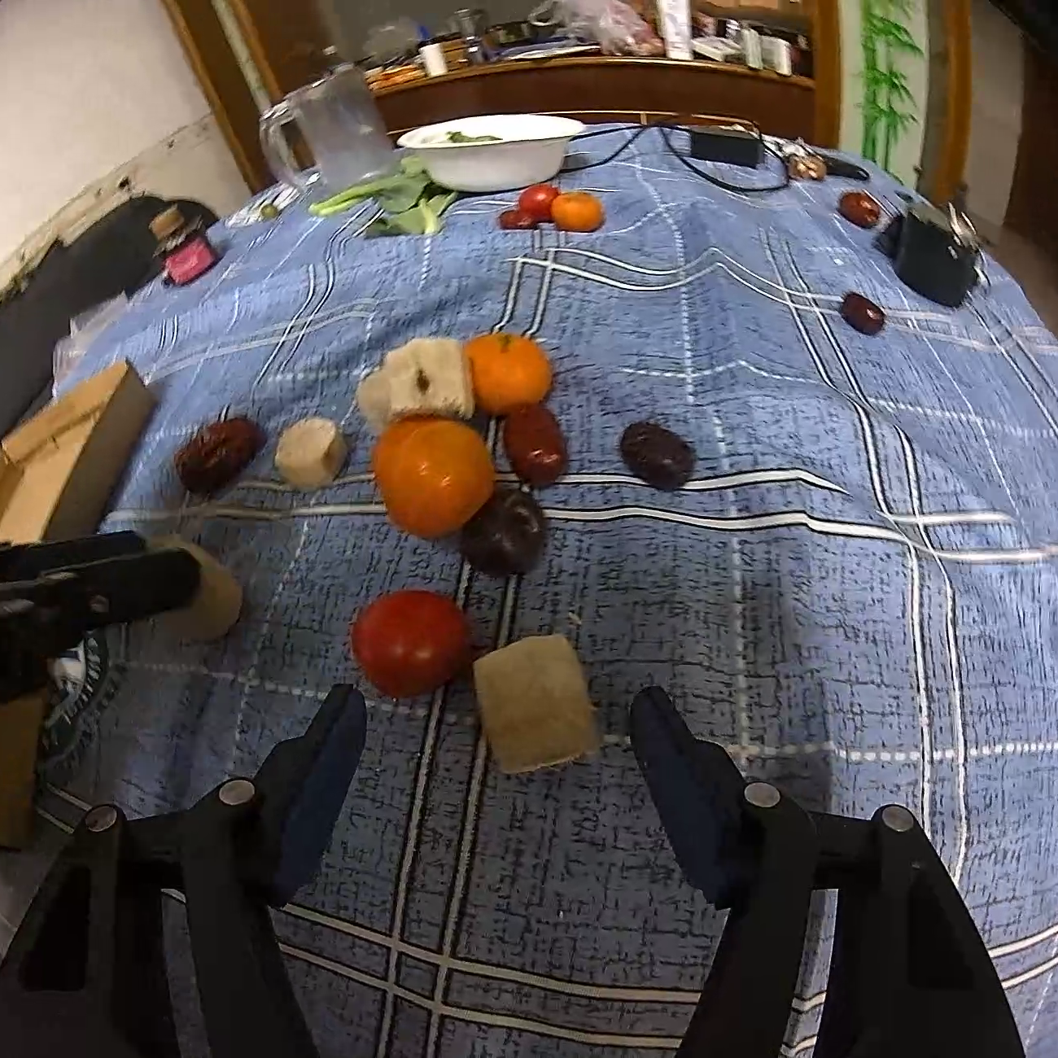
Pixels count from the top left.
The width across the red tomato works out to 0.032 meters.
Of the two, the orange and the pale block at [427, 380], the farther is the pale block.
Comparing how far the dark date at [503, 530] and the tangerine are from the camera, the farther is the tangerine.
The distance of the red date at [533, 443] from the tangerine at [507, 371] is about 0.032 meters.
To grasp the tan block at [538, 701], the gripper must open about 0.027 meters.
